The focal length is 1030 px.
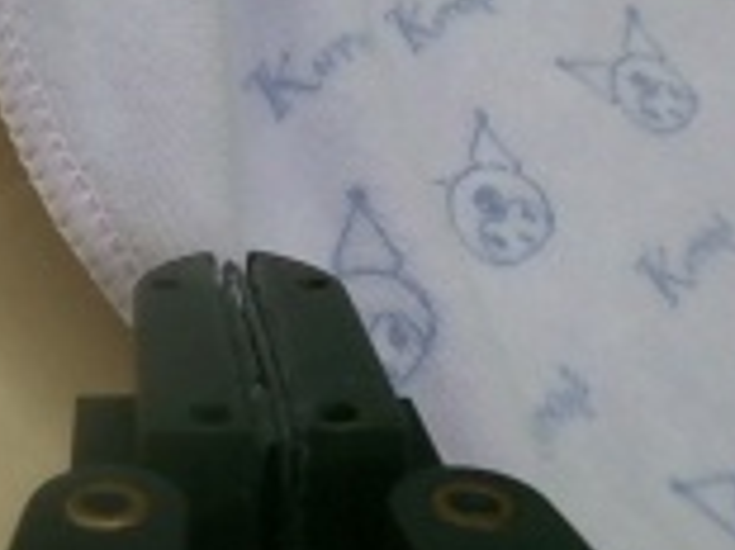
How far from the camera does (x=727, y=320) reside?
0.190 meters

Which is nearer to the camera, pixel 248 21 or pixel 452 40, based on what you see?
pixel 248 21

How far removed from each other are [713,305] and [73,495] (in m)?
0.142

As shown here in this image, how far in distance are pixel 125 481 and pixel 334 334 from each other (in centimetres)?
2.6

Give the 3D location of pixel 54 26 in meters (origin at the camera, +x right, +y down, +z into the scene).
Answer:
(-0.036, -0.029, 0.114)

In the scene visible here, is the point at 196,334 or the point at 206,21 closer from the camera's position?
the point at 196,334

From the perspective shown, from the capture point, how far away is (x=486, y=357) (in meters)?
0.157

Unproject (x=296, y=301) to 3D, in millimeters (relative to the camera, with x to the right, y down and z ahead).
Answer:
(-7, 2, 98)

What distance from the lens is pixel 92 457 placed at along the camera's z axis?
0.080 m

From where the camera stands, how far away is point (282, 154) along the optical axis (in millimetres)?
150

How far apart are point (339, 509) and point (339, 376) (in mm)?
12

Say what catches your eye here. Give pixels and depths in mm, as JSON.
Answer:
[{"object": "towel", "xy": [666, 64], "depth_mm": 213}]

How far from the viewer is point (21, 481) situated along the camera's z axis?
118 millimetres

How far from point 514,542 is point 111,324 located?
0.244 ft

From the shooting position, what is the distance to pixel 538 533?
0.073 m

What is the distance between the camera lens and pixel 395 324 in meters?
0.147

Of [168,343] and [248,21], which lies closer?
[168,343]

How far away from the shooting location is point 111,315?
13.2 cm
